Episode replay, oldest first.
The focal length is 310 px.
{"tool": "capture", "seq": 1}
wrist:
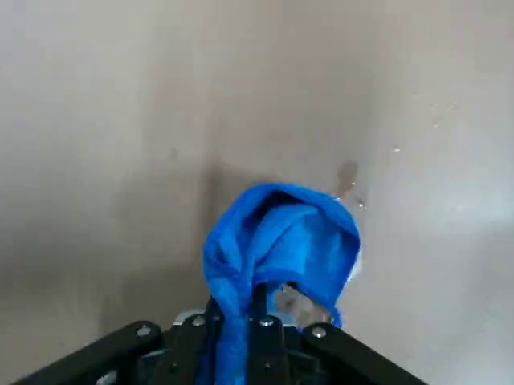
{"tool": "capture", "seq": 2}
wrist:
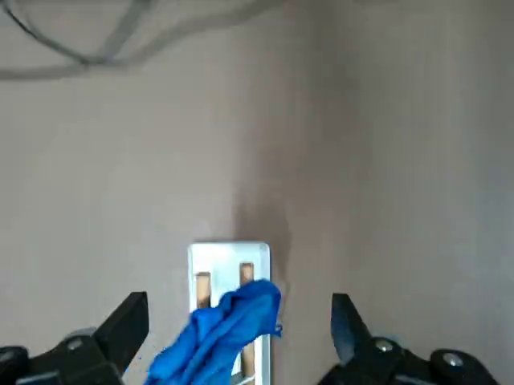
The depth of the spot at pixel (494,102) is 41.5 cm.
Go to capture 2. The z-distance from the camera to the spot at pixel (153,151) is 41.8 cm.
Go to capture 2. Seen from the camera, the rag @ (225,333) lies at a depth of 27.1 cm.
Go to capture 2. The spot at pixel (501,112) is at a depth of 41.6 cm.
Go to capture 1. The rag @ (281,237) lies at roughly 14.6 cm from the camera.
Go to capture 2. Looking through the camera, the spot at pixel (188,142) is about 41.8 cm away.
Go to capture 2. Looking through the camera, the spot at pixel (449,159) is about 42.0 cm away.
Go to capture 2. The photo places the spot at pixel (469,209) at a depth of 42.5 cm.
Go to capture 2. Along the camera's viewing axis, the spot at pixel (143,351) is 43.7 cm out.
